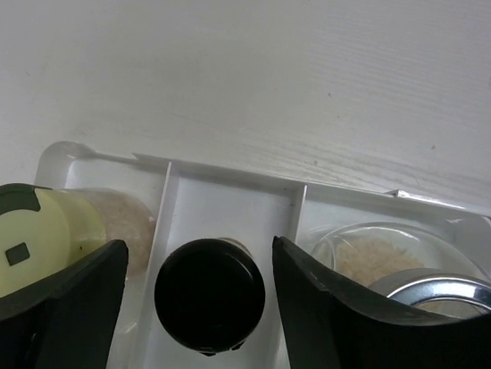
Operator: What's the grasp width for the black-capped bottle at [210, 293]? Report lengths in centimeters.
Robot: About 4.0 centimeters.
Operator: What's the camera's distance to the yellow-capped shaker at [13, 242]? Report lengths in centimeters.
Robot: About 13.2 centimeters.
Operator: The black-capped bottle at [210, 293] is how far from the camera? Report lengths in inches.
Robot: About 4.9 inches.
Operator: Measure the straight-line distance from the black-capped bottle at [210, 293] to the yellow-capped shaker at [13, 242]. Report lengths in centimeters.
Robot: About 7.6 centimeters.
